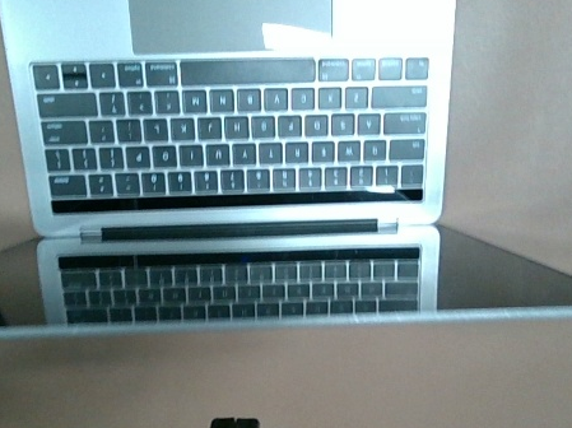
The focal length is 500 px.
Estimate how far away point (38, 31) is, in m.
0.32
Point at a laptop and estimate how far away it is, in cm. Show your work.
Position in the image: (207, 93)
Endpoints: (13, 96), (449, 96)
Apparent span = 449 - 13 = 436 px
Actual span ≈ 30.3 cm
Depth = focal length * actual span / apparent span = 500 * 30.3 / 436 = 34.7 cm
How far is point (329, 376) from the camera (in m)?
0.41
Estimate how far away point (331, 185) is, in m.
0.36
